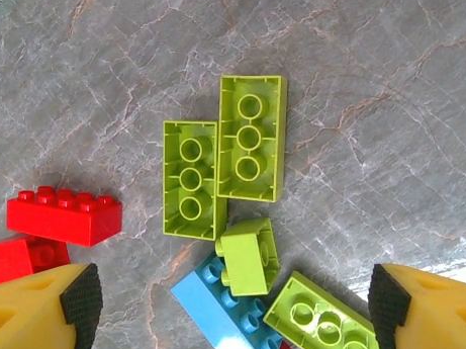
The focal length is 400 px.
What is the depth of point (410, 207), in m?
0.20
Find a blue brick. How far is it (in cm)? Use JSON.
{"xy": [229, 321], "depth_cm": 20.2}
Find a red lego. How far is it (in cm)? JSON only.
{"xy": [81, 220], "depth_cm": 22.7}
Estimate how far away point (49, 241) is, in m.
0.26
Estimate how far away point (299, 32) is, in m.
0.21
